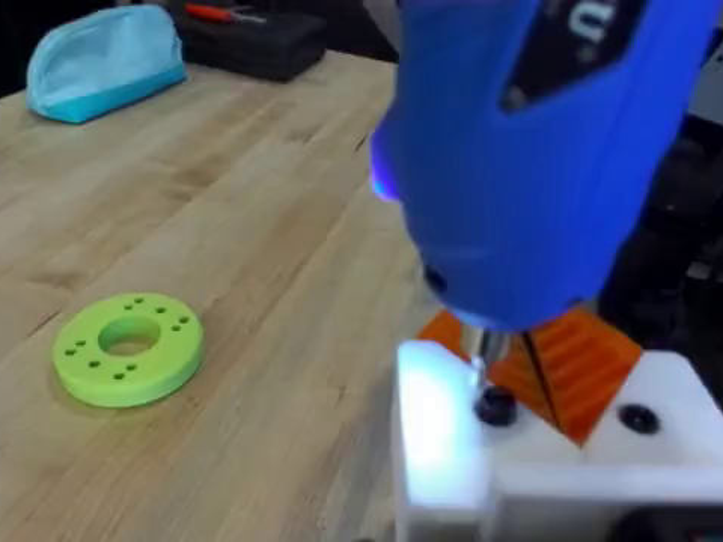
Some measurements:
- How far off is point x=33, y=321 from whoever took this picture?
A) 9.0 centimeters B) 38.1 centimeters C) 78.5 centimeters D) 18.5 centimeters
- B)
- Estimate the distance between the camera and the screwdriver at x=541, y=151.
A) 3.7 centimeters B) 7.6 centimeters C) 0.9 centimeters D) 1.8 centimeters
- B)
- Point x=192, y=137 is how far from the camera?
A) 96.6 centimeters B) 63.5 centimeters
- B)
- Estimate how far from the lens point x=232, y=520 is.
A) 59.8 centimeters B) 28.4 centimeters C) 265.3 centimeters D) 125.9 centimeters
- B)
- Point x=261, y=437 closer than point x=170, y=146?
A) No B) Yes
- B)
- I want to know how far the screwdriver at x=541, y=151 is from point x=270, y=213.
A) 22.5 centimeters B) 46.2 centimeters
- B)
